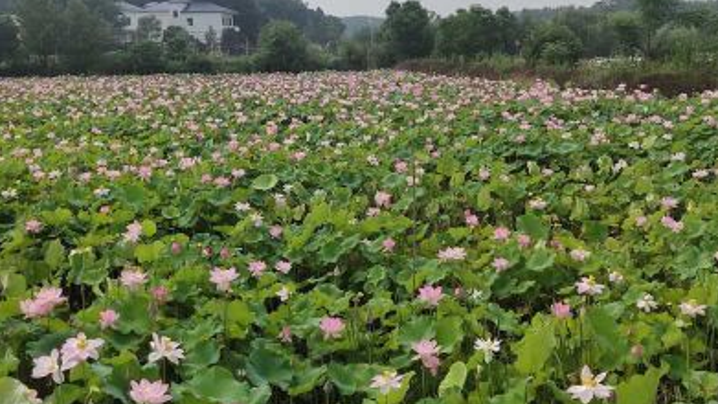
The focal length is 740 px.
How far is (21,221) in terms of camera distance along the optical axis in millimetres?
4507

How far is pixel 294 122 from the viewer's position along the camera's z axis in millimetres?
10260

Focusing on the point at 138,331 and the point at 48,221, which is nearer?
the point at 138,331

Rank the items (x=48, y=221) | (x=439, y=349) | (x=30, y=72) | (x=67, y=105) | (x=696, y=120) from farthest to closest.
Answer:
(x=30, y=72) > (x=67, y=105) > (x=696, y=120) > (x=48, y=221) > (x=439, y=349)

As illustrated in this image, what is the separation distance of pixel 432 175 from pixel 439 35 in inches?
1130

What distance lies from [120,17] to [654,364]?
76.8 meters

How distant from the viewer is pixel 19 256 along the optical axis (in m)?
3.76

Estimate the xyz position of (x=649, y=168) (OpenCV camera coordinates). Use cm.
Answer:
(234, -28, 613)

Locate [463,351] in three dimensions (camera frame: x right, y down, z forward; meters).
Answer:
(0.39, 0.56, 2.86)

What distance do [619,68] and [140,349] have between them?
1696 cm

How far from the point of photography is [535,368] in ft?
7.81

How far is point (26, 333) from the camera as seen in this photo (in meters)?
2.74

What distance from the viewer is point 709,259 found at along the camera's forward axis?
3.52 metres

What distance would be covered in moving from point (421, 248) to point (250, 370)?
1.83 meters

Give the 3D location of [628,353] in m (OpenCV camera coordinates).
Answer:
(0.88, 0.49, 2.52)

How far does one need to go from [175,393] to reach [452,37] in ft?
104

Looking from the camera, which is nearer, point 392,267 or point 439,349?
point 439,349

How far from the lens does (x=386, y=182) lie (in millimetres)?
5812

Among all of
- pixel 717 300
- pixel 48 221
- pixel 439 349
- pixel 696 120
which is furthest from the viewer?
pixel 696 120

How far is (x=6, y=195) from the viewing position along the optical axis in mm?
4998

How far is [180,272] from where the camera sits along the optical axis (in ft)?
10.8

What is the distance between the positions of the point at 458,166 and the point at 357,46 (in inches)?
1378

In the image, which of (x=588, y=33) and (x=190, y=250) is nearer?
(x=190, y=250)
